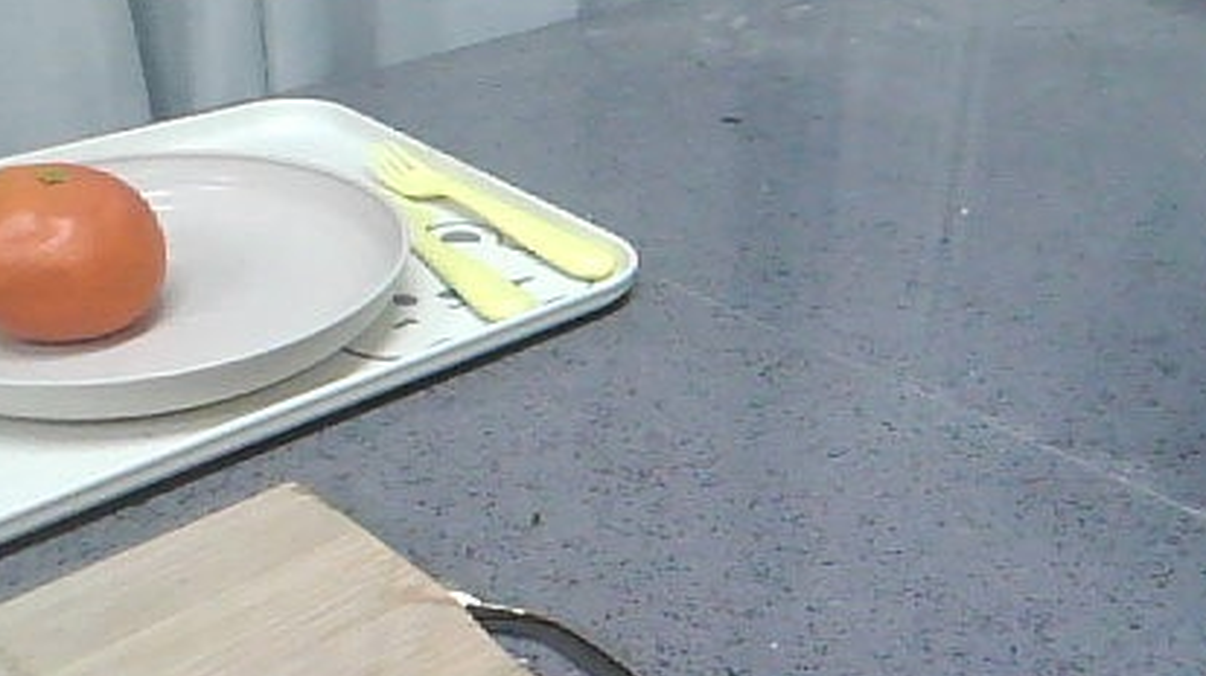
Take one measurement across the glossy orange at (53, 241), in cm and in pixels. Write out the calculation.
Actual span: about 6.3 cm
Opposite edges: (53, 164), (53, 342)
Span in pixels = 342 - 164 = 178 px
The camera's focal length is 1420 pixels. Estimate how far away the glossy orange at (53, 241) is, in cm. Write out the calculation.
Depth = focal length * actual span / span in pixels = 1420 * 6.3 / 178 = 50.3 cm
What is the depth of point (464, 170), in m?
0.66
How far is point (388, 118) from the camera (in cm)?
75.3
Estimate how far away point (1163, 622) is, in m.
0.42
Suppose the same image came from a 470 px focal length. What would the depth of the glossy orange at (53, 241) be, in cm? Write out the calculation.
Depth = focal length * actual span / span in pixels = 470 * 6.3 / 178 = 16.6 cm
